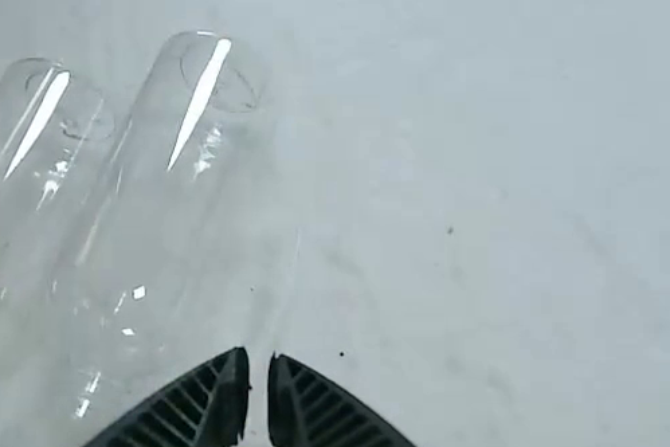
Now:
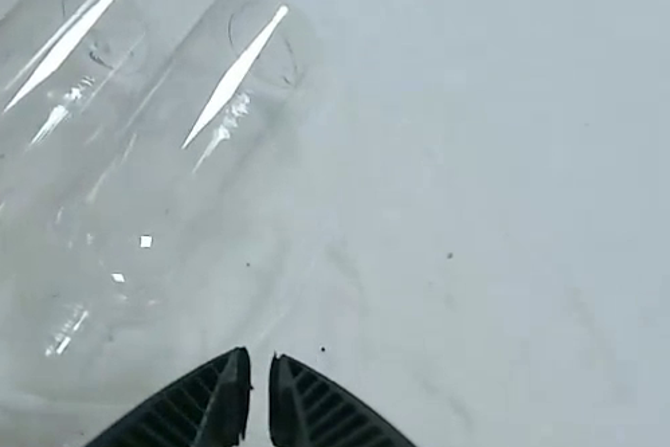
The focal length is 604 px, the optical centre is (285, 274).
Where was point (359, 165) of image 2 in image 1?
[334, 164]
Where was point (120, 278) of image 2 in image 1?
[129, 332]
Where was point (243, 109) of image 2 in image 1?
[216, 140]
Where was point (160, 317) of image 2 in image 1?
[173, 358]
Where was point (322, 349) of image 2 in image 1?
[341, 354]
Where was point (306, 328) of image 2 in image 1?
[316, 334]
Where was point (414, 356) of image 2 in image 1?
[430, 335]
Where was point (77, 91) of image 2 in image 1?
[61, 166]
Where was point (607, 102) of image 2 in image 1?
[573, 34]
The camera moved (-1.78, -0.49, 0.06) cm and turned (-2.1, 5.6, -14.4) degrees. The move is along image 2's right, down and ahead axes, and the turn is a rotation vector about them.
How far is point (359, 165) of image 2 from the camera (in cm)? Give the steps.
Same point in image 1: (334, 164)
Lens distortion: small
With the camera's turn undone = (334, 164) rotated by (2.1, -5.6, 14.4) degrees = (304, 150)
Parallax in x = 304 - 359 = -55 px
Pixels from centre = 304 - 285 = 19 px
Depth = (focal length * move right - pixels from centre * move ahead) / parallax = (604 * (-1.78) - 19 * 0.06) / (-55) = (-1075.12 - 1.14) / (-55) = -1076.26 / (-55) = 19.6 cm
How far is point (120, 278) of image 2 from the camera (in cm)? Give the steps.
Same point in image 1: (129, 332)
Lens distortion: small
With the camera's turn undone = (129, 332) rotated by (2.1, -5.6, 14.4) degrees = (58, 262)
Parallax in x = 58 - 120 = -62 px
Pixels from centre = 58 - 285 = -227 px
Depth = (focal length * move right - pixels from centre * move ahead) / parallax = (604 * (-1.78) - (-227) * 0.06) / (-62) = (-1075.12 - (-13.62)) / (-62) = -1061.5 / (-62) = 17.1 cm
